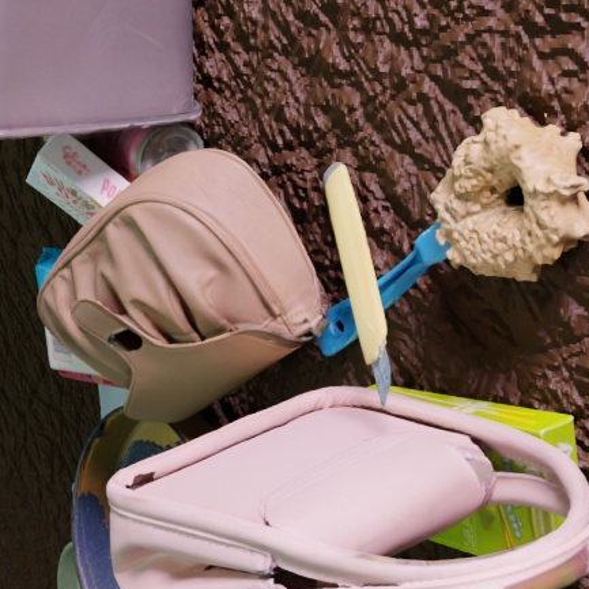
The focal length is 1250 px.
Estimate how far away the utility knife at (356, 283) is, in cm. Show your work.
Opposite edges: (334, 163), (387, 398)
True size across the line of sight ≈ 13.4 cm
Size in pixels = √((387 − 334)² + (398 − 163)²) = 241 px
Distance from the camera = focal length × true size ÷ size in pixels = 1250 × 13.4 ÷ 241 = 69.5 cm
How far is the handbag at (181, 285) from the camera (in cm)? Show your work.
Opposite edges: (76, 354), (289, 213)
True size across the line of sight ≈ 16.3 cm
Size in pixels = √((289 − 76)² + (354 − 213)²) = 255 px
Distance from the camera = focal length × true size ÷ size in pixels = 1250 × 16.3 ÷ 255 = 79.9 cm
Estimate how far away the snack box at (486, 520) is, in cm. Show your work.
Opposite edges: (392, 387), (559, 524)
True size across the line of sight ≈ 12.3 cm
Size in pixels = √((559 − 392)² + (524 − 387)²) = 216 px
Distance from the camera = focal length × true size ÷ size in pixels = 1250 × 12.3 ÷ 216 = 71.2 cm
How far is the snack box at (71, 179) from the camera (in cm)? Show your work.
Opposite edges: (39, 150), (107, 204)
True size across the line of sight ≈ 6.4 cm
Size in pixels = √((107 − 39)² + (204 − 150)²) = 87 px
Distance from the camera = focal length × true size ÷ size in pixels = 1250 × 6.4 ÷ 87 = 92.0 cm
